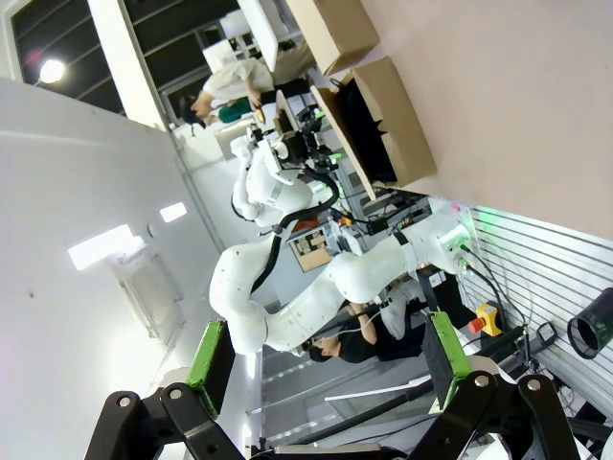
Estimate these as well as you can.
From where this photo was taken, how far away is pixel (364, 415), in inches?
About 22.8 in.
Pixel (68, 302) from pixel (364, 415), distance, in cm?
I get 221.1 cm.
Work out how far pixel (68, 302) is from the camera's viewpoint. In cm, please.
Depth: 196.0 cm.
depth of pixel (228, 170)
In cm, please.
About 604.9 cm from the camera.
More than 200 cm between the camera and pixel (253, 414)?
yes
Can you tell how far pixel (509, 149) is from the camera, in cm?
Its depth is about 39.7 cm.
